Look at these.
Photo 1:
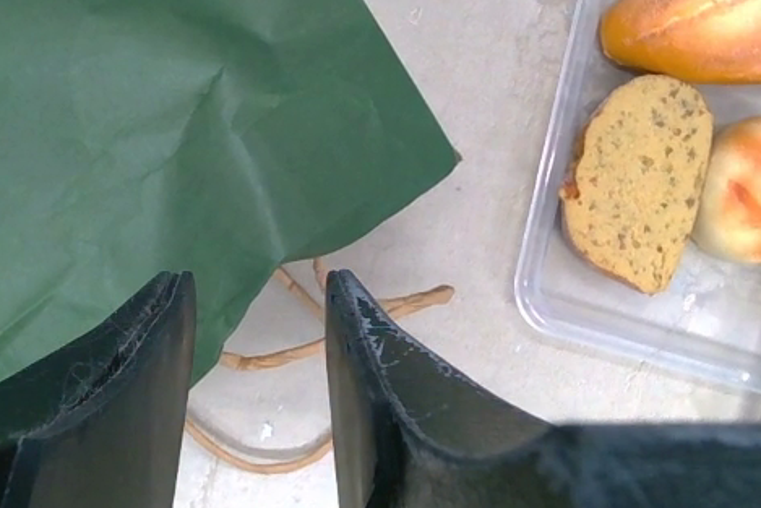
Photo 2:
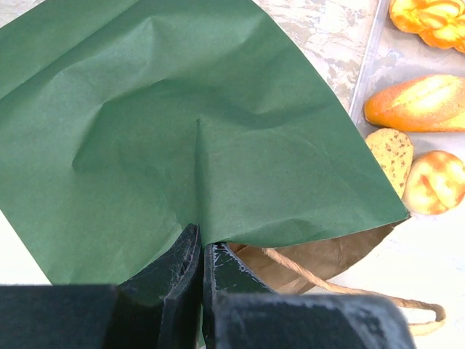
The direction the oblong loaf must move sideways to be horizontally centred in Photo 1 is left.
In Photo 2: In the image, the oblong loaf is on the right.
